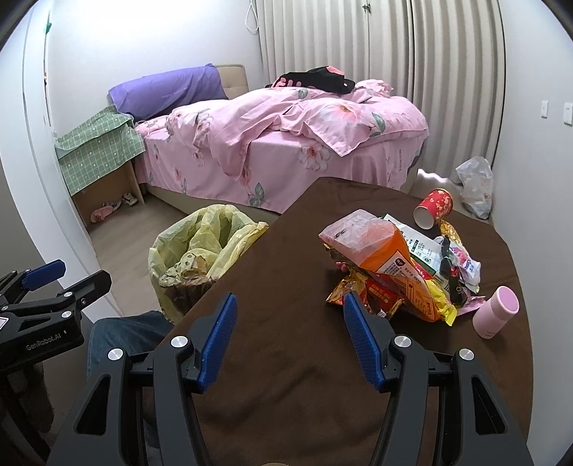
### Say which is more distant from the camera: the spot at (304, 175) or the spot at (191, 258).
the spot at (304, 175)

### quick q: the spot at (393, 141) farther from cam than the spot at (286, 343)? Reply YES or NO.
YES

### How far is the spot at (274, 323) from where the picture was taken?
The camera is 265 mm from the spot at (274, 323).

